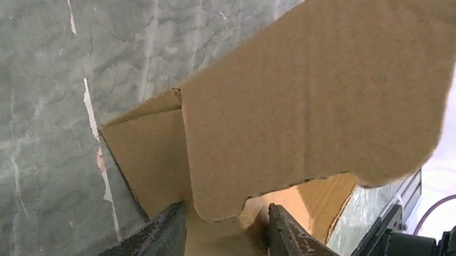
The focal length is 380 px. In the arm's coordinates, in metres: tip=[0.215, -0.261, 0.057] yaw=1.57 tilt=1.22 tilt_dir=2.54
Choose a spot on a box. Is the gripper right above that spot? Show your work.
Box: pixel (317, 105)
Where the gripper would land: (227, 209)
Offset right in the image ~ -0.042 m (measured in the arm's xy plane; from this camera angle, the point appears right of the landing spot)
Offset up in the image ~ 0.031 m
Image right, in the arm's axes = (cos(yaw), sin(yaw)) = (cos(1.57), sin(1.57)) = (0.001, 1.000)
Image up, in the arm's axes = (-sin(yaw), cos(yaw)) = (-1.000, 0.001)
Move = offset right * image right + offset up * image up = -0.042 * (0.001, 1.000) + 0.031 * (-1.000, 0.001) = (-0.031, -0.042) m
New position = tip + move = (0.215, -0.261) + (-0.031, -0.042) = (0.184, -0.303) m
Distance to move = sqrt((-0.031)**2 + (-0.042)**2) = 0.052 m
Lined up (within 0.02 m)? 0.052 >= 0.02, so no
